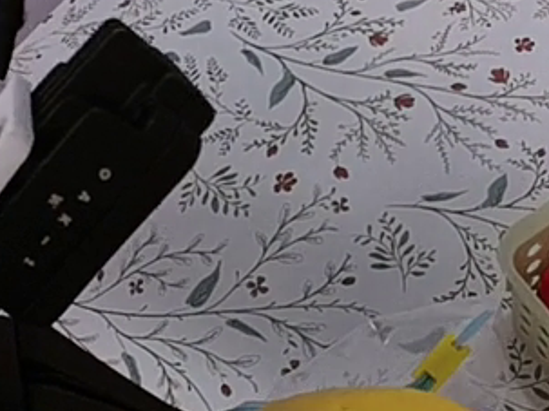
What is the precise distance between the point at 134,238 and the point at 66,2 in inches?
14.44

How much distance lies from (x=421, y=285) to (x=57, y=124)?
0.29 m

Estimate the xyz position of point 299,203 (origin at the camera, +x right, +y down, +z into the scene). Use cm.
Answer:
(1.7, -0.1, 41.3)

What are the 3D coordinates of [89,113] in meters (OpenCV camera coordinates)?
(-0.030, -0.014, 0.095)

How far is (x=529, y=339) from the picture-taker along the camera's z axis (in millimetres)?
299

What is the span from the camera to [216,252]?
409 millimetres

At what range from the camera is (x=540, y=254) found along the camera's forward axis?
0.28 m

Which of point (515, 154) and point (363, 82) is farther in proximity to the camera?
point (363, 82)

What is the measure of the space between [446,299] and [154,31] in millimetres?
382

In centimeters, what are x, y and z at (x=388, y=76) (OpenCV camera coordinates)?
(8.6, -9.7, 45.5)

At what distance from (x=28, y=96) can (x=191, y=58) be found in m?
0.44

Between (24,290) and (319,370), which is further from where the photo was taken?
(319,370)

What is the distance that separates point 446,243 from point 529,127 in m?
0.11

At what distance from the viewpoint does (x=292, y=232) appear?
1.316 feet

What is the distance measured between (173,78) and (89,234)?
30 millimetres

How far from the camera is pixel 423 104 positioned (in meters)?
0.43

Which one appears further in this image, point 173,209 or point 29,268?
point 173,209

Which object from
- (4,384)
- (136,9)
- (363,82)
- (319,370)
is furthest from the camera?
(136,9)

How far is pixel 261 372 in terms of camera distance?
35.4 cm

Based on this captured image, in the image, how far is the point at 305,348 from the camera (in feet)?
1.17

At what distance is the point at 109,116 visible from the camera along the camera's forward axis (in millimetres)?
96

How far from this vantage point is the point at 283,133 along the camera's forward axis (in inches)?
17.83

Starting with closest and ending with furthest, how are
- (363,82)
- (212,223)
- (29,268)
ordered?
(29,268), (212,223), (363,82)
